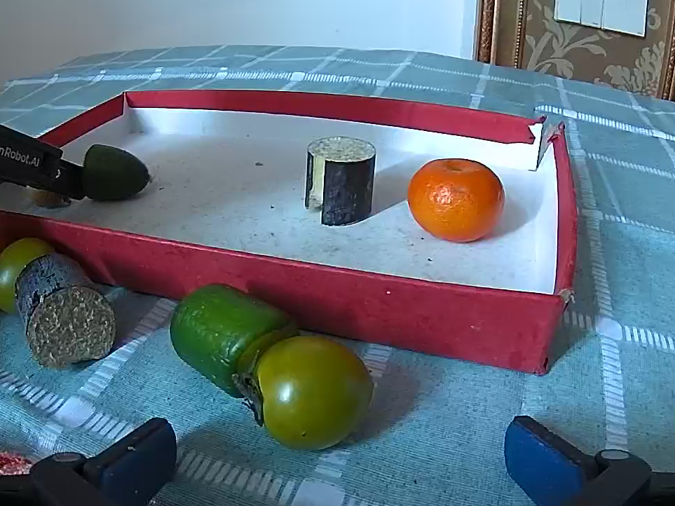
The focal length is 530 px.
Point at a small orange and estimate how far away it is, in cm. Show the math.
Location: (457, 198)
Edge pixels: (408, 200), (504, 200)
Size in pixels = 504 - 408 = 96 px
Real size ≈ 4.5 cm
Depth = focal length · real size / size in pixels = 530 · 4.5 / 96 = 24.8 cm
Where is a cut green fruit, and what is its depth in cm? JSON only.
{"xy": [114, 173], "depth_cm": 26.8}
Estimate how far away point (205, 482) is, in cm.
14.3
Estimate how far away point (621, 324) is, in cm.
19.9
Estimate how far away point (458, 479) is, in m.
0.145
